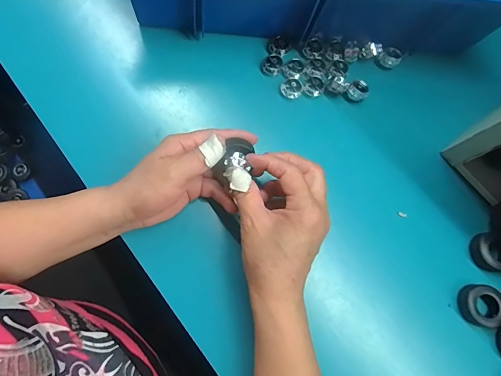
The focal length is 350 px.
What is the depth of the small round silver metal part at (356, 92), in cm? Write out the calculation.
Opposite edges: (345, 91), (368, 91)
Physical size ≈ 2.7 cm
Size in pixels = 368 - 345 = 23 px
Distance = focal length * physical size / size in pixels = 350 * 2.7 / 23 = 41.1 cm
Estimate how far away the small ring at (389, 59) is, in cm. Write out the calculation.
Opposite edges: (376, 57), (402, 57)
Physical size ≈ 3.2 cm
Size in pixels = 402 - 376 = 26 px
Distance = focal length * physical size / size in pixels = 350 * 3.2 / 26 = 43.1 cm
